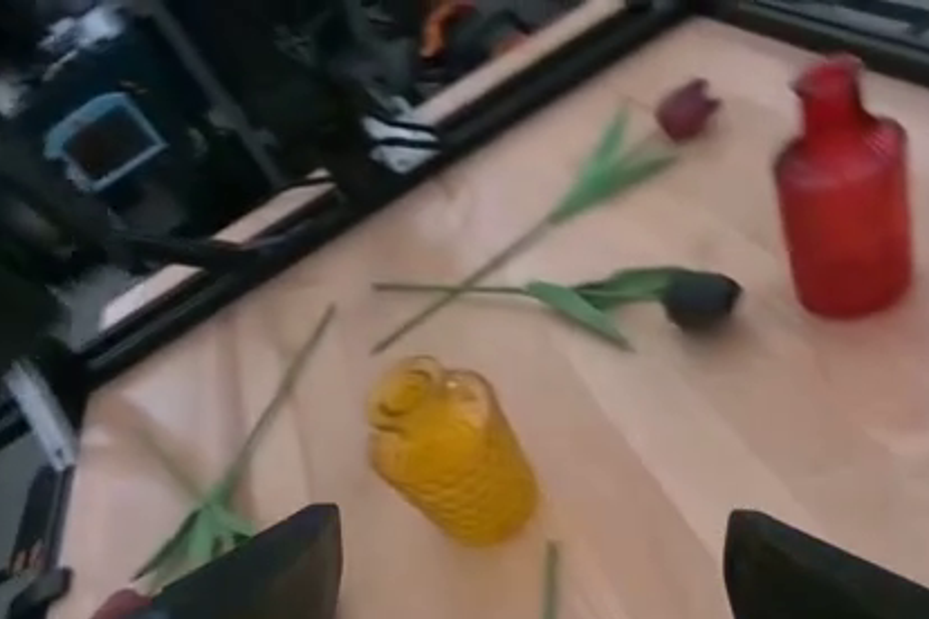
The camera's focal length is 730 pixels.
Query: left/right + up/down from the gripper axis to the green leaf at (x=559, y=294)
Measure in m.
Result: To center the green leaf at (x=559, y=294) on the tool axis, the gripper moves 0.049 m to the right and 0.047 m down.
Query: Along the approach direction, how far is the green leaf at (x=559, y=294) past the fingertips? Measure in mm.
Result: 396 mm from the fingertips.
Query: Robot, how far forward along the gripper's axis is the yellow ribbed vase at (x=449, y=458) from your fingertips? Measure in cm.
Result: 21.8 cm from the fingertips.
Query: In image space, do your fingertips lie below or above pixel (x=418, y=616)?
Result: The fingertips appear above pixel (x=418, y=616) in the image.
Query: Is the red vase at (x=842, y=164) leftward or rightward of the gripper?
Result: Easy: right.
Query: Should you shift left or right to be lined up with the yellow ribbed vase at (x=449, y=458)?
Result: Left, I think.
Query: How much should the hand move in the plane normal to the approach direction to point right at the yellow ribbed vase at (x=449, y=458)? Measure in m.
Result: The gripper should go 0.021 m to the left and 0.088 m down.
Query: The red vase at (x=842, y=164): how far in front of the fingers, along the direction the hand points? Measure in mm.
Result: Close to 254 mm.
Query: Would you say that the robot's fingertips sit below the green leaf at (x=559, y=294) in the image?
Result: Yes.
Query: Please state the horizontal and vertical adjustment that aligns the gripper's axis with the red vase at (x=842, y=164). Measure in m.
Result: Aligning the claw with the red vase at (x=842, y=164) in the tool frame takes 0.159 m to the right and 0.044 m up.
